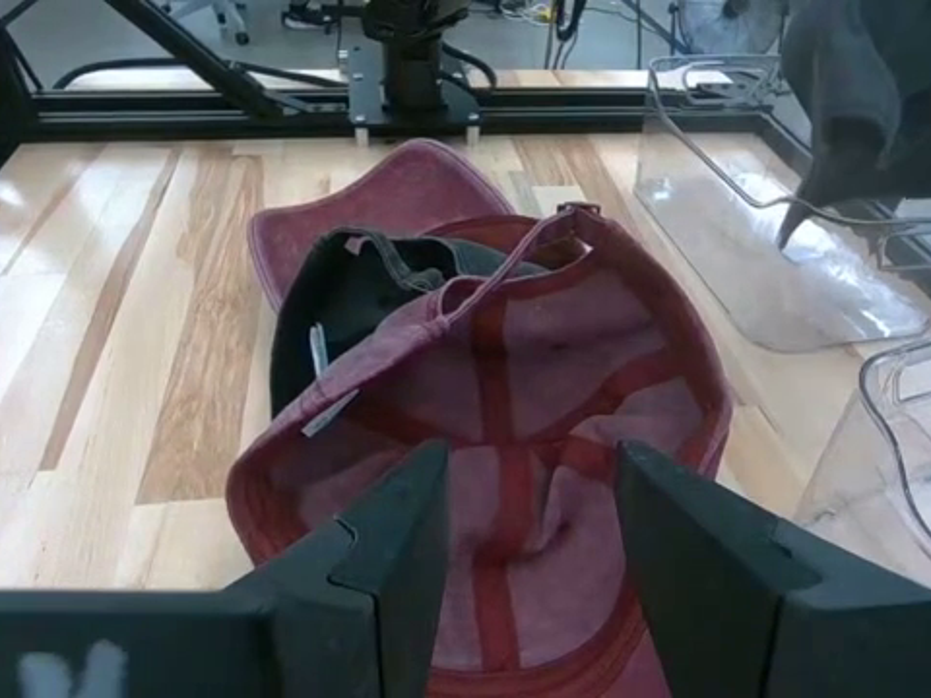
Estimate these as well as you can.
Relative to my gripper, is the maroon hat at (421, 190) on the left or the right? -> left
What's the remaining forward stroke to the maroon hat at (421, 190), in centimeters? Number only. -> 32.5
